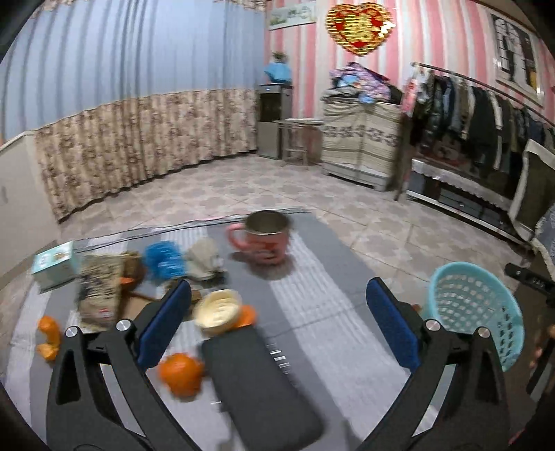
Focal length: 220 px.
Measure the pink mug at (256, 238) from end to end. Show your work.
Real span ~ 8.8 cm
Edges: (255, 261), (259, 210)
Span in pixels = sqrt((259 - 255)**2 + (261 - 210)**2) = 51 px
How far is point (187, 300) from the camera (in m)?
0.10
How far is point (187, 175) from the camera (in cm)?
223.7
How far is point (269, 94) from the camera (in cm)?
248.5
